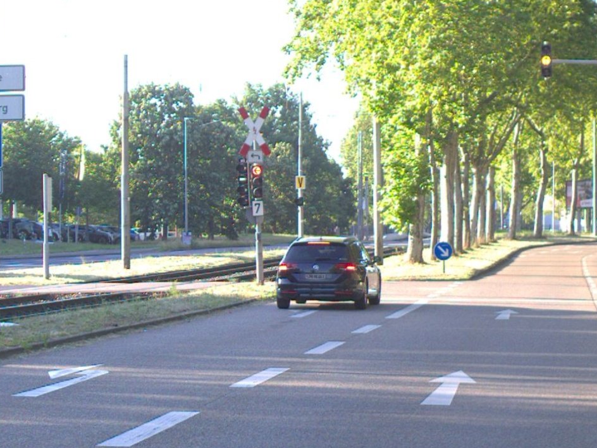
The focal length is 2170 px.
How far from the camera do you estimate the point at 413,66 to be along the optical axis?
246ft

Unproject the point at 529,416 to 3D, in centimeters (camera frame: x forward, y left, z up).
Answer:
(1813, -193, -159)

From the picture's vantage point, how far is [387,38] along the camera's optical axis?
74.8m

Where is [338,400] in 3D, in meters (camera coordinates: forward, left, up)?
(19.43, -0.35, -1.57)

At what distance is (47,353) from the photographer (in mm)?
25992

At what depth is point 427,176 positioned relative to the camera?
3123 inches

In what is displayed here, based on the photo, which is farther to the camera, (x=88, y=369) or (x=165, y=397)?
(x=88, y=369)

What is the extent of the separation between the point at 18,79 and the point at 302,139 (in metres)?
26.0

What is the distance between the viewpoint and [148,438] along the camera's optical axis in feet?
51.9

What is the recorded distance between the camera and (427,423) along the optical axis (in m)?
17.5

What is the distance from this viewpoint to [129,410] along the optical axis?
18.3 metres

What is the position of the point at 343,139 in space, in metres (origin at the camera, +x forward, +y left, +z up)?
(54.06, -1.12, 2.08)

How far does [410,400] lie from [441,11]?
5438 cm

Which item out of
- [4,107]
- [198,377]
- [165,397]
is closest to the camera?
[165,397]

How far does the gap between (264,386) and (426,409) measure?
2688mm

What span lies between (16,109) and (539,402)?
1085 cm

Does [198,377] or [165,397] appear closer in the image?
[165,397]

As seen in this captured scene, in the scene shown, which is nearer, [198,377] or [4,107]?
[198,377]

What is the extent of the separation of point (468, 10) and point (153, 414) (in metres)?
55.8

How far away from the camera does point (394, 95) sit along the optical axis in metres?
80.1

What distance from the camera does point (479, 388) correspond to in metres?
21.2

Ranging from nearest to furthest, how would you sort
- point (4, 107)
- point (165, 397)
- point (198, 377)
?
point (165, 397) < point (198, 377) < point (4, 107)

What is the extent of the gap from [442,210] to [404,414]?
61381 mm
